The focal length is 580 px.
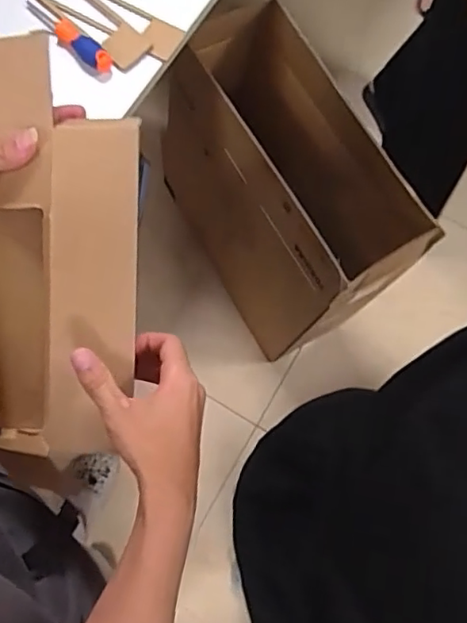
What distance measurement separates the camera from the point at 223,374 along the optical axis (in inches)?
60.70

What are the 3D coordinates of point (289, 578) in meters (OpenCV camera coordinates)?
(0.052, 0.267, 0.588)

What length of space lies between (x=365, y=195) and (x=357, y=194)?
0.077ft

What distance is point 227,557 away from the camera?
4.341ft

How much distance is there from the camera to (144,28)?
2.856ft

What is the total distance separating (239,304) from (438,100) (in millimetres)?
736

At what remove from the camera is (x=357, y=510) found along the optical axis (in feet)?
1.69

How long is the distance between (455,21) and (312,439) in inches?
44.41

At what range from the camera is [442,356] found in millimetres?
478

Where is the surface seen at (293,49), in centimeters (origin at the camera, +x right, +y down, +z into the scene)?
(10.5, -49.2, 112.1)

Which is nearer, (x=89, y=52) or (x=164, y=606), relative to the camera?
(x=164, y=606)

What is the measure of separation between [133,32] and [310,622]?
808mm

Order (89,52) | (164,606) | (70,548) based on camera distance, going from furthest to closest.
(89,52)
(70,548)
(164,606)

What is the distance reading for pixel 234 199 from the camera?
1163 mm

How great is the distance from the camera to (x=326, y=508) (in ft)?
1.87

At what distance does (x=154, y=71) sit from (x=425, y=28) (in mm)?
859

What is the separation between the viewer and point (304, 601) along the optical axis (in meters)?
0.56

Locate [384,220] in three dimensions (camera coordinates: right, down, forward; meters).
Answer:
(0.274, -0.170, 1.135)

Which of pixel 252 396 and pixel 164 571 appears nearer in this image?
pixel 164 571

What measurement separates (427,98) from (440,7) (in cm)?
24.6

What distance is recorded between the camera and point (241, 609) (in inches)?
50.69

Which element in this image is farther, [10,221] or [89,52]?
[89,52]

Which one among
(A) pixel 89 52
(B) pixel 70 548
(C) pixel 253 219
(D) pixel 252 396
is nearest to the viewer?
(B) pixel 70 548
